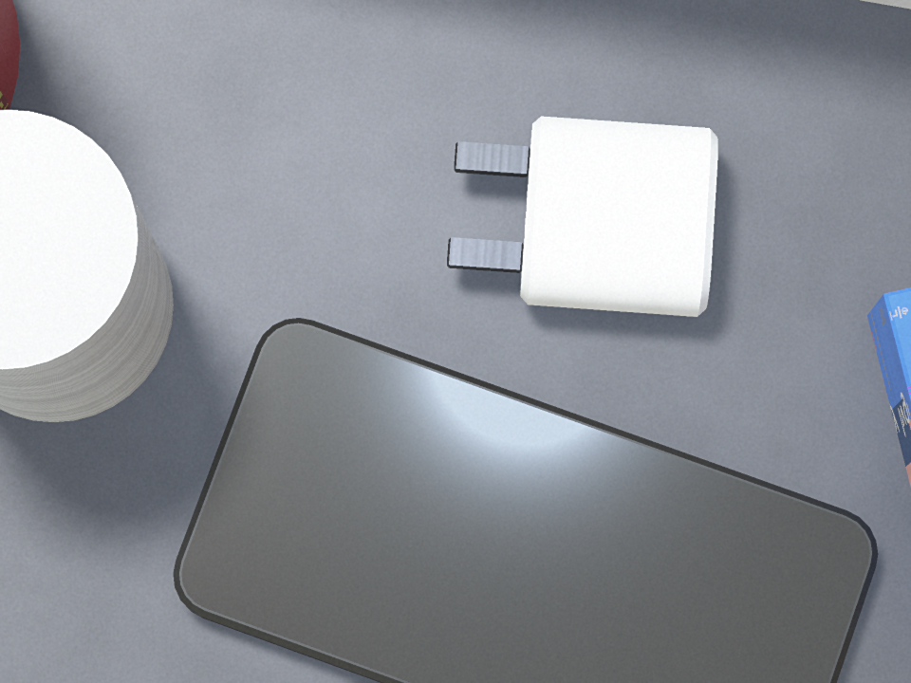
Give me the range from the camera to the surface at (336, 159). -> 702mm.
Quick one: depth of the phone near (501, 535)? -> 680mm.
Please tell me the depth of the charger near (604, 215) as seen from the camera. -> 679mm.
